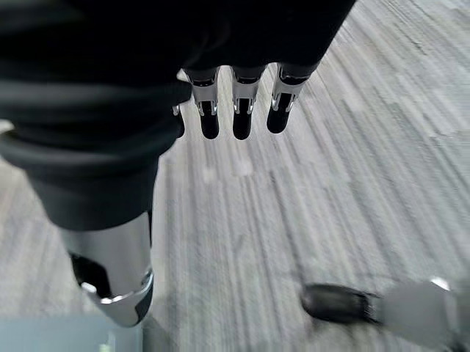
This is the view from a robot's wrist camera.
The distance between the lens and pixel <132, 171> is 0.106 metres.
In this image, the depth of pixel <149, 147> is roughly 0.102 metres.
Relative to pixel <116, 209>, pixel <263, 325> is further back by 0.378 metres.
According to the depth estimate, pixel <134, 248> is 0.128 metres from the camera.
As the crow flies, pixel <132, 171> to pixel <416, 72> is 1.073 metres.
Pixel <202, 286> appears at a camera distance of 0.532 metres.
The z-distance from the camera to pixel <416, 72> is 0.803 metres.
